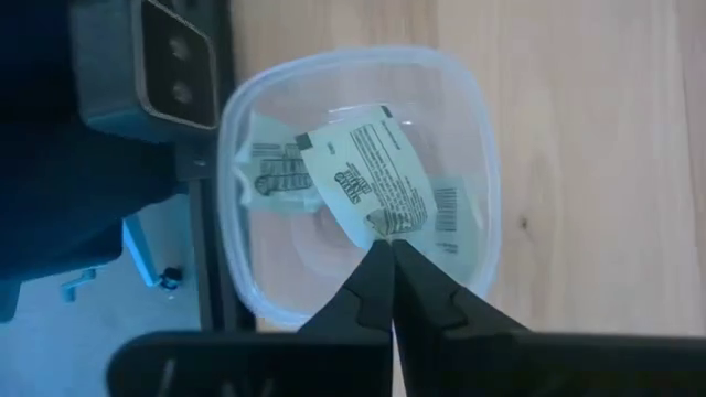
> Estimate depth: point (678,213). Give it in inches. Use a full sentence.
Measured from the camera, point (678,213) is 5.4 in away.
> Estimate depth: point (652,298). Give it in inches. Use a full sentence.
Measured from the camera, point (652,298) is 5.4 in away.
> Find the depth of point (459,246). Give it in inches. Use a full sentence.
In camera coordinates, point (459,246) has a depth of 4.8 in.
> Tell me the distance from the viewpoint to point (587,234). Give it in inches. Use a full sentence.
The distance from the camera to point (587,234) comes out to 5.6 in.
> What's the straight distance from point (678,213) over to point (373,292) in inches? Use a full sentence.
A straight line from point (678,213) to point (373,292) would be 5.5 in long.
> What distance is point (373,292) from the camera at in inches? Use a full sentence.
Point (373,292) appears at a camera distance of 2.7 in.
> Give the depth of point (255,204) relative to the camera. Give it in inches. Use a full sentence.
Point (255,204) is at a depth of 4.6 in.
> how far away is point (297,195) from the camera in this shot
Give it in inches. Use a full sentence.
The depth at point (297,195) is 5.1 in.
